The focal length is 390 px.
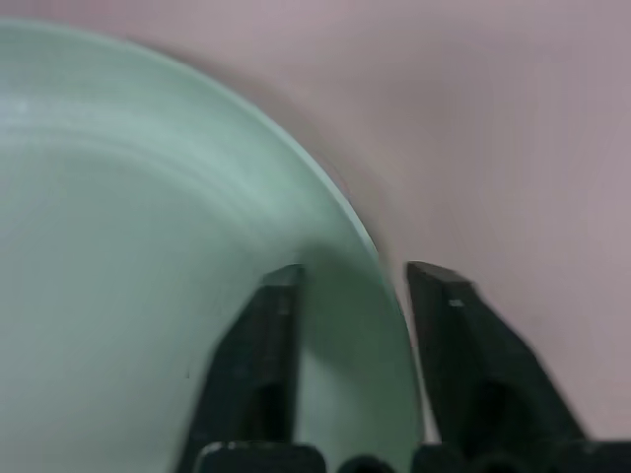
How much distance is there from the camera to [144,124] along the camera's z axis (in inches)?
4.13

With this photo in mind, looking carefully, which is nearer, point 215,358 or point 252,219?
point 215,358

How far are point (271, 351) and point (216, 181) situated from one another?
0.06 meters

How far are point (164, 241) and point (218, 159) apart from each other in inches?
1.10

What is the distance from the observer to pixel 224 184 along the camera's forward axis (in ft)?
0.35

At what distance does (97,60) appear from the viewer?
98 millimetres

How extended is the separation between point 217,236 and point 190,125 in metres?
0.03

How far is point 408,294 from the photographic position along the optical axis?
9.4cm

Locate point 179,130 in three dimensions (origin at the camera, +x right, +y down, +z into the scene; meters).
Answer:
(-0.035, -0.029, 0.104)

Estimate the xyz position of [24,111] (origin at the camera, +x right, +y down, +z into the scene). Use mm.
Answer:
(-79, -35, 106)

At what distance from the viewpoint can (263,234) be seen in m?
0.11

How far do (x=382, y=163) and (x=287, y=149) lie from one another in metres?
0.03

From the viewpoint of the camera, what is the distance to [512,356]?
0.07 meters

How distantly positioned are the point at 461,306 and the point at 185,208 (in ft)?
0.25

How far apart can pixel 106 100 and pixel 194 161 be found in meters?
0.03

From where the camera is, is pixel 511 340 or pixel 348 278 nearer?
pixel 511 340

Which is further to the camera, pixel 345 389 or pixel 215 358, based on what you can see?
pixel 345 389

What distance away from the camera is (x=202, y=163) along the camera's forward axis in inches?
4.18

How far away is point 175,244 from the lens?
0.11 m

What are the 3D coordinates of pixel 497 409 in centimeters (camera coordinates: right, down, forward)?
(3.3, 3.0, 6.8)

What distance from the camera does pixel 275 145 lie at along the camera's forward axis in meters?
0.10
